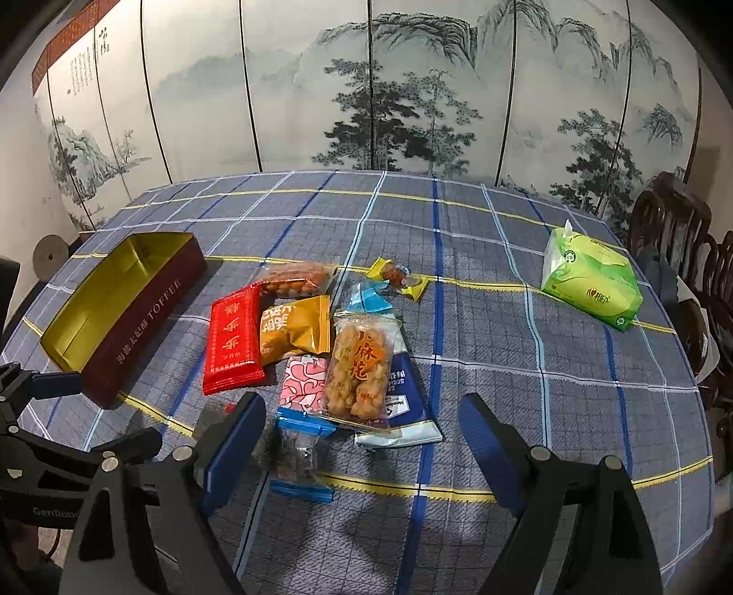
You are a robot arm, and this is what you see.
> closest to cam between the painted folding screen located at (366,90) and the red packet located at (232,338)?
red packet
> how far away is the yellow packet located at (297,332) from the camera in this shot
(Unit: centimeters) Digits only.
23
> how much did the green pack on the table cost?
Can't tell its price from the photo.
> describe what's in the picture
A gripper is over a table with a blue-grey plaid cloth, holding a pile of wrapped snacks, an open dark red box with a gold inside and a green pack, with panels painted with trees and mountains behind.
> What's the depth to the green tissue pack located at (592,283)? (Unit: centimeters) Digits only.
25
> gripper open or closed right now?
Open
